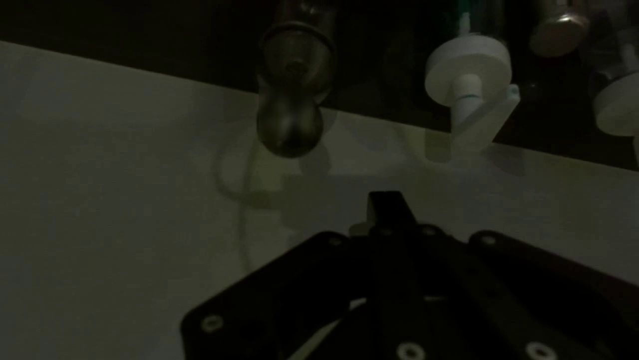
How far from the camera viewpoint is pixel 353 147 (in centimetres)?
33.2

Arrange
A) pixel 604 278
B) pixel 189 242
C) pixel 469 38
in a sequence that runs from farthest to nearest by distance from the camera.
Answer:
pixel 189 242 > pixel 469 38 > pixel 604 278

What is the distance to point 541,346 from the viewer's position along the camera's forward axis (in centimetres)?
7.0

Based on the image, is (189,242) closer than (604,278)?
No

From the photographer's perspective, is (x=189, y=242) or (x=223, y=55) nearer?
(x=189, y=242)

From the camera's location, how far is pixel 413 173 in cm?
33.0

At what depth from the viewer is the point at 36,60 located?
0.320m

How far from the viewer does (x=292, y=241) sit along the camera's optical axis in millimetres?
300

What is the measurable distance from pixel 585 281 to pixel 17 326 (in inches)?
13.04

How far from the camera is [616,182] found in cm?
35.0

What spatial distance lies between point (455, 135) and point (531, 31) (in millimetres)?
116

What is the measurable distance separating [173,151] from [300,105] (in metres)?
0.195

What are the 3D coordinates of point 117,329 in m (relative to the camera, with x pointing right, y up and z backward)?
(-0.147, -0.106, -0.263)

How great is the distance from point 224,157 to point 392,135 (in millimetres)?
153

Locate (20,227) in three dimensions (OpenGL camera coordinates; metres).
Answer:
(-0.226, -0.035, -0.275)

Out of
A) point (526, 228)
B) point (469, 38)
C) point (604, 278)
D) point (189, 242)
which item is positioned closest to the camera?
point (604, 278)

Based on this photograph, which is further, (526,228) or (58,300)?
(526,228)

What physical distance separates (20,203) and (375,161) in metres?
0.285

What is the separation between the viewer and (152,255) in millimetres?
282

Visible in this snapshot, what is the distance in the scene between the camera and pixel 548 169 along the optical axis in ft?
1.134

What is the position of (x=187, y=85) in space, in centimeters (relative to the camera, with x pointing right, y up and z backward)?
(-12.1, 8.6, -33.1)

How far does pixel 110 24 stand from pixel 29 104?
9.7cm

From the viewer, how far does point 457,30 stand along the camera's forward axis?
292mm
